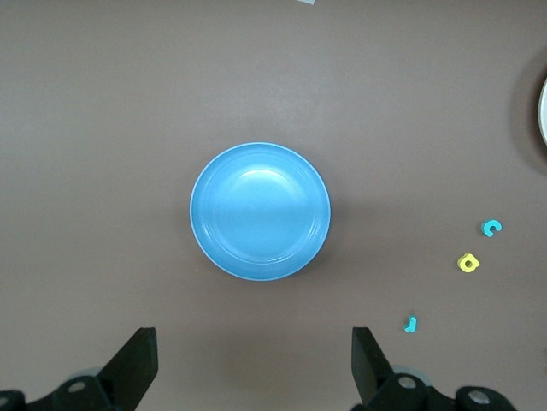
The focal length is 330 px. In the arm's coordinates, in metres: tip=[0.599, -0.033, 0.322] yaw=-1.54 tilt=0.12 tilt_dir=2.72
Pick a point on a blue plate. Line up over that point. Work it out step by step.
Blue plate: at (261, 212)
Where the gripper would land: (280, 208)
Error right in the image ≈ -0.028 m
Error up in the image ≈ -0.006 m
Image right, in the arm's axes = (cos(yaw), sin(yaw)) = (cos(-1.54), sin(-1.54)) = (0.031, -1.000)
Image up, in the arm's axes = (-sin(yaw), cos(yaw)) = (1.000, 0.031)
Move = error right × image right + error up × image up = -0.028 × (0.031, -1.000) + (-0.006) × (1.000, 0.031) = (-0.007, 0.028) m
Target = tip + move = (0.599, -0.033) + (-0.007, 0.028) = (0.592, -0.005) m
Distance to move = √((-0.007)² + 0.028²) = 0.029 m
Already lined up (within 0.02 m)? 0.029 ≥ 0.02, so no
